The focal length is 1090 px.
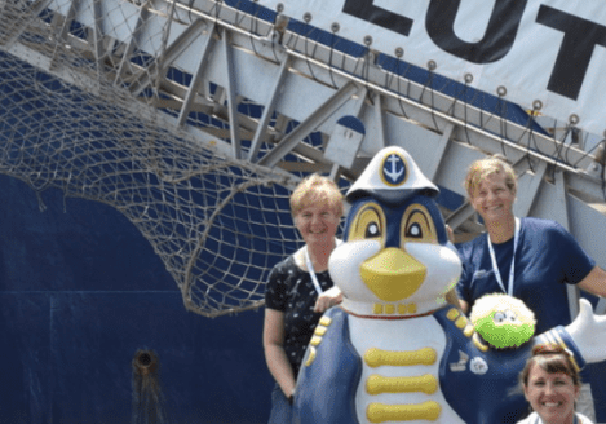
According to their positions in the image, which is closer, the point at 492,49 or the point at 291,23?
the point at 492,49

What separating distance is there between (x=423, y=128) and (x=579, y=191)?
787mm

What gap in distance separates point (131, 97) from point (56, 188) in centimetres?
245

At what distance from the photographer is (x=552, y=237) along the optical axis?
402cm

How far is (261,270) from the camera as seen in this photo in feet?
25.5

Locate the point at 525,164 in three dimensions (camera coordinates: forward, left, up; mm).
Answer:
(4951, -1016, 215)

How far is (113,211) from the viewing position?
8228 mm

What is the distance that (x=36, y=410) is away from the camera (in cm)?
834

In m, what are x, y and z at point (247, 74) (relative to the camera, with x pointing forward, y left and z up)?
(5.56, 0.28, 0.70)

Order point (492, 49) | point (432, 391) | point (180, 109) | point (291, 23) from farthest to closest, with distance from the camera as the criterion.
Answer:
1. point (291, 23)
2. point (180, 109)
3. point (492, 49)
4. point (432, 391)

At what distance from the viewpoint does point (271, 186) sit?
7.29 m

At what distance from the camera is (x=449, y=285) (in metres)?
3.51

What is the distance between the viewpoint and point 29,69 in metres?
7.82

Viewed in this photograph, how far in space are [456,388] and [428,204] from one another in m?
0.59

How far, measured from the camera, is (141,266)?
8191mm

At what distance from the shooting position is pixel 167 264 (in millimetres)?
6044

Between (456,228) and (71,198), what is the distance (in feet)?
12.4

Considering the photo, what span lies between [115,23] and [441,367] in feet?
10.3

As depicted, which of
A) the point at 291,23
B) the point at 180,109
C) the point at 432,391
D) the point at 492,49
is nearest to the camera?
the point at 432,391

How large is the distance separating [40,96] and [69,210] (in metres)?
0.93

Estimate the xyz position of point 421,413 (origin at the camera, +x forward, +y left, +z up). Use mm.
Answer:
(3442, -371, -621)

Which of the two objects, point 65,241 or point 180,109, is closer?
point 180,109

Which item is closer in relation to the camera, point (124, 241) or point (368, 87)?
point (368, 87)
